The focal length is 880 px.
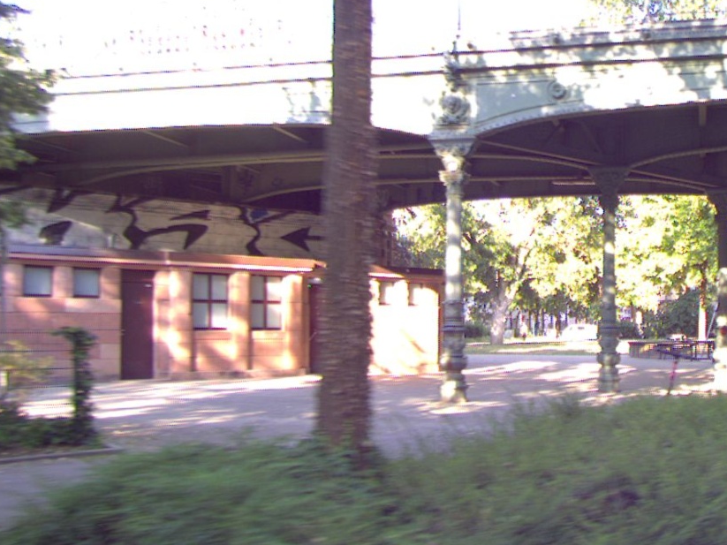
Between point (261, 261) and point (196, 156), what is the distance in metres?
2.77

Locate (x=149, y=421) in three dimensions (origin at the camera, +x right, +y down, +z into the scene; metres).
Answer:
(-2.91, 2.03, 12.98)

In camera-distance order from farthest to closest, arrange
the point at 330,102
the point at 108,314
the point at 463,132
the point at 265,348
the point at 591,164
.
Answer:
the point at 265,348, the point at 108,314, the point at 591,164, the point at 463,132, the point at 330,102

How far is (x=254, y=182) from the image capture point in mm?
25312

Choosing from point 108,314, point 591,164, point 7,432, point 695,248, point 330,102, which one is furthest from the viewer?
point 695,248

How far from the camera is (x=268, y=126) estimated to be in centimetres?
2140

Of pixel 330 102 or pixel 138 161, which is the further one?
pixel 138 161

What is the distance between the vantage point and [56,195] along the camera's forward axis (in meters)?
23.0

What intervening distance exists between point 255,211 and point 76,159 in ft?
15.2

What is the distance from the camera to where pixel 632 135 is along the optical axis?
18234 mm

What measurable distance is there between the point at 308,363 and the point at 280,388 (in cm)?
483

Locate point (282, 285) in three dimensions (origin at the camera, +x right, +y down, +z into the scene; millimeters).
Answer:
(-1889, 336, 22178)

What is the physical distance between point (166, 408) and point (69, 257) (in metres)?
6.46

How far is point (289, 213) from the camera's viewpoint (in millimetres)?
25963

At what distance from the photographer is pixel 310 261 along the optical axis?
2220 cm

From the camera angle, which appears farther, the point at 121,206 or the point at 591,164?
the point at 121,206

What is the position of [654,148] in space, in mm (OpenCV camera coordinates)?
(6162, -2557, 18023)

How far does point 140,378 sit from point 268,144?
5.85 metres

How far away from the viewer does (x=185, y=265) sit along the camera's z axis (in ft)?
68.1

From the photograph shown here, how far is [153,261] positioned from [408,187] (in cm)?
918

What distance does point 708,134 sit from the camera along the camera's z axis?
17.6 meters

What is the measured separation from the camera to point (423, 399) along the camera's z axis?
15.9 metres

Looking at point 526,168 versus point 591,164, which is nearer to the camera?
point 591,164
